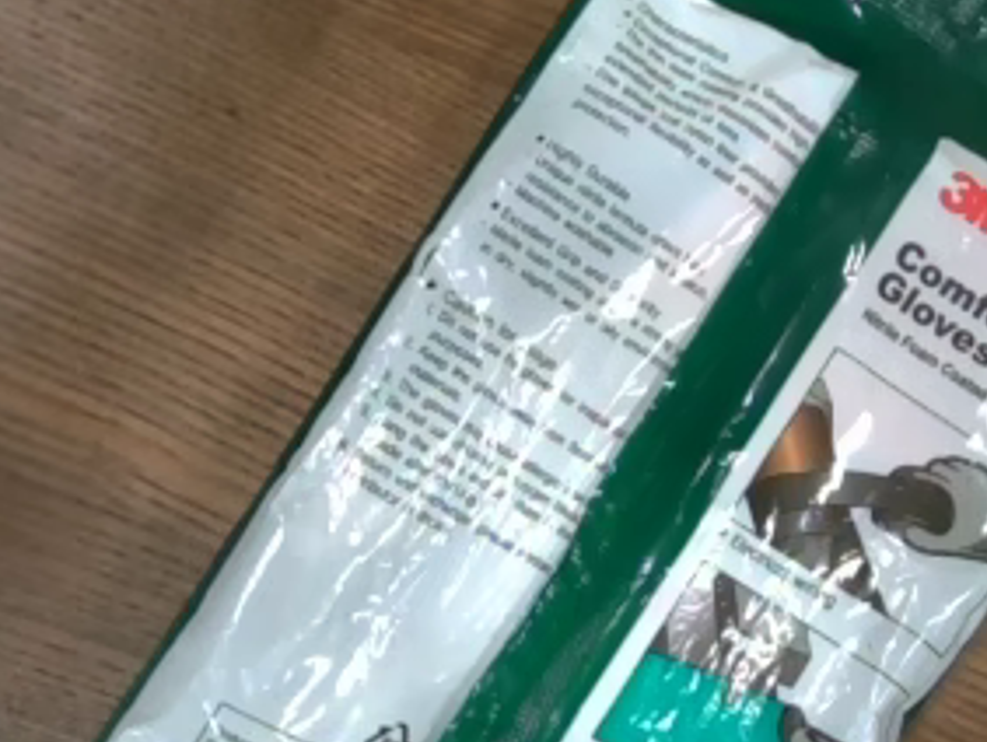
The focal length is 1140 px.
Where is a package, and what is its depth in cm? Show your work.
Position in the image: (757, 358)
Edge pixels: (355, 351), (910, 710)
Size in pixels = √((910 − 355)² + (710 − 351)²) = 661 px
Actual size ≈ 12.4 cm
Distance from the camera = focal length × actual size / size in pixels = 1140 × 12.4 / 661 = 21.4 cm
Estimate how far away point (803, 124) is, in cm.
22.7
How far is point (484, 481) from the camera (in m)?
0.206
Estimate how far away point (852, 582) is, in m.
0.216
